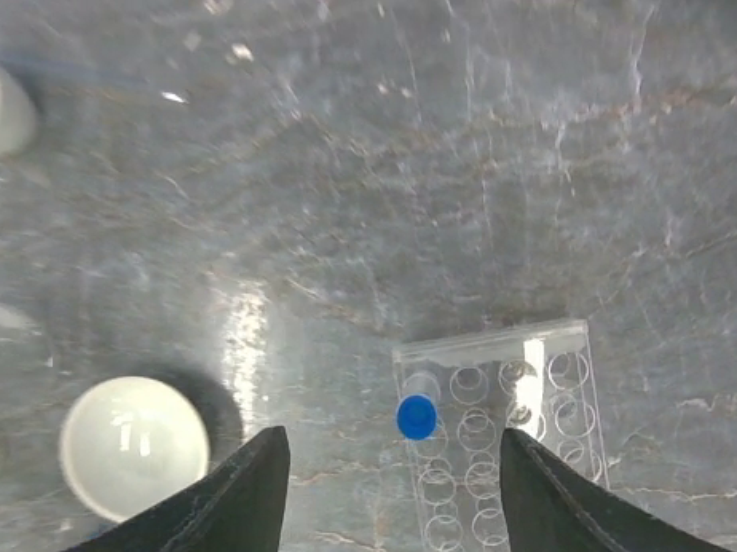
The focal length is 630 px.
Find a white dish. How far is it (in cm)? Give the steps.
Position in the image: (134, 449)
Endpoints: (63, 476), (195, 410)
Span in the image = √((195 - 63)² + (476 - 410)²) = 148 px
True span ≈ 6.6 cm
Depth = focal length × true span / span in the image = 630 × 6.6 / 148 = 28.1 cm
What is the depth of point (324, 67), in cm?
26.9
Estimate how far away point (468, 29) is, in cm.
26.3
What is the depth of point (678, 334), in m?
0.264
